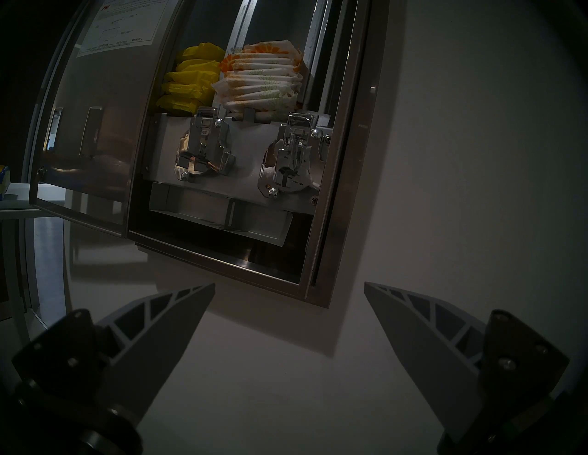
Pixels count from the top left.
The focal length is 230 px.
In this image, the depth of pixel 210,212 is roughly 0.299 m.
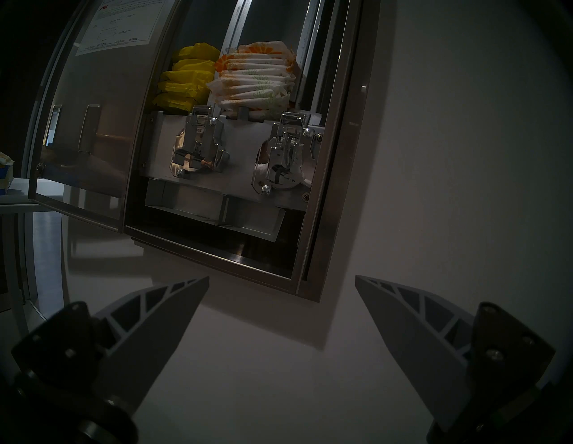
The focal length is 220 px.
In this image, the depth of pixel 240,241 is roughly 0.275 m.
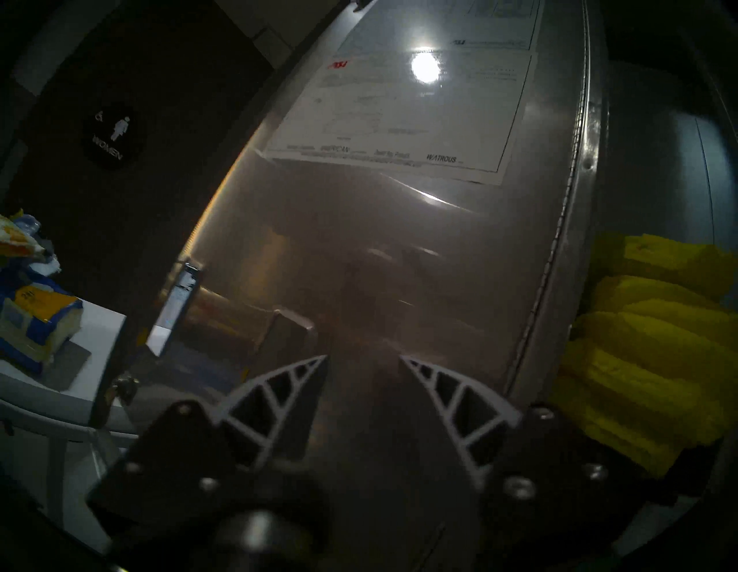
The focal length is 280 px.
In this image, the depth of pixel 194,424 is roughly 0.069 m.
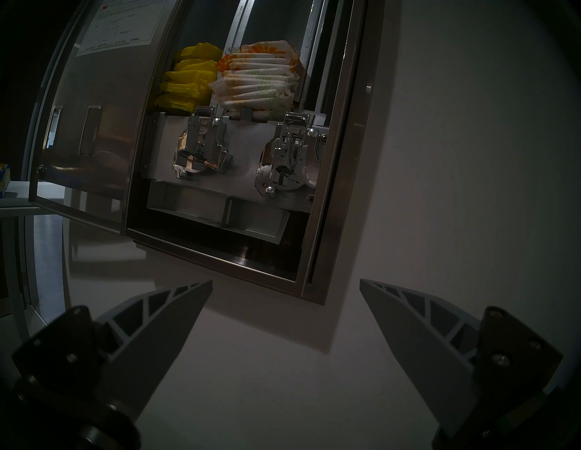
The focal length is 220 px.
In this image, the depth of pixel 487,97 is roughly 0.229 m.
